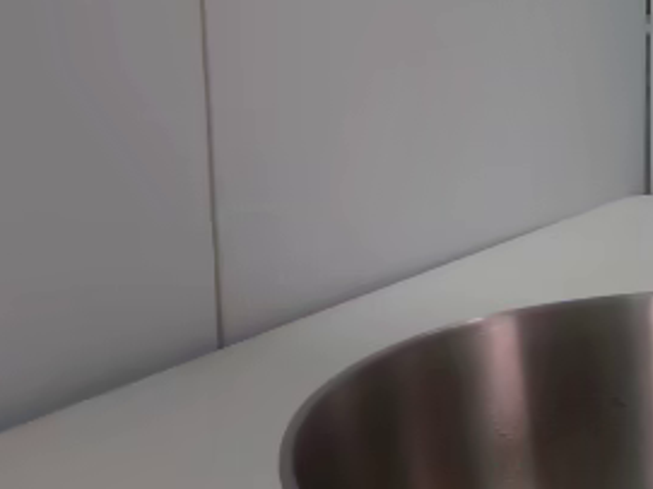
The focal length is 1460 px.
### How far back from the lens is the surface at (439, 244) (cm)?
80.4

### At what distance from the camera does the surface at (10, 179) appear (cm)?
58.9

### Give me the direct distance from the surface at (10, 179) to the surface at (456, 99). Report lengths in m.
0.289

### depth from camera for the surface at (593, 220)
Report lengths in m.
0.897

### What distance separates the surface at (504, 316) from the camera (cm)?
39.6

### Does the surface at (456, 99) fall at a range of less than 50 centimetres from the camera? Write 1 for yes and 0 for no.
0

